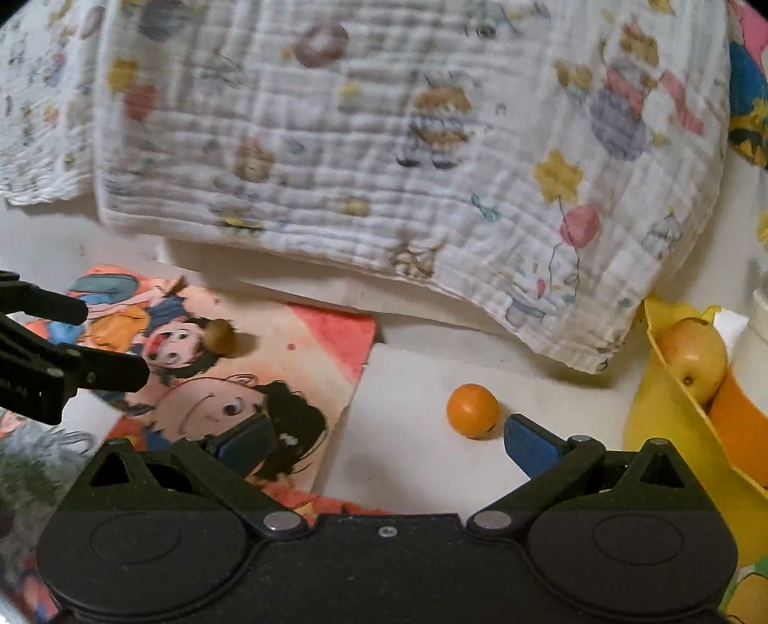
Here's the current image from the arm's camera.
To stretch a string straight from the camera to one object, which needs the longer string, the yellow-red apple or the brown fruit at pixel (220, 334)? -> The brown fruit
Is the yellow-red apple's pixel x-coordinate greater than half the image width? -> Yes
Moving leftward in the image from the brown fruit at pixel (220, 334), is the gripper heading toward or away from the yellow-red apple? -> Away from
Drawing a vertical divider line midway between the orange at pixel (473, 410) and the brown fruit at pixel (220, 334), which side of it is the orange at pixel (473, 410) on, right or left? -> Right
